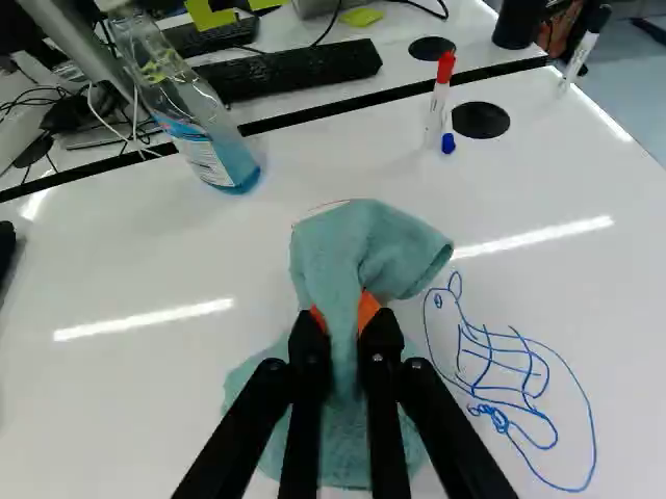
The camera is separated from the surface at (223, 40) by 56.4 cm.
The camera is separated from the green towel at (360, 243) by 14.4 cm.
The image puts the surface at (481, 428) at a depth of 21.8 cm.
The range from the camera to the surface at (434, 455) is 10.1 cm.
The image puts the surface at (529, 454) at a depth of 20.6 cm.
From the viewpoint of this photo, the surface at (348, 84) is 46.2 cm away.
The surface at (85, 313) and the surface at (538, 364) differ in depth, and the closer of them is the surface at (538, 364).
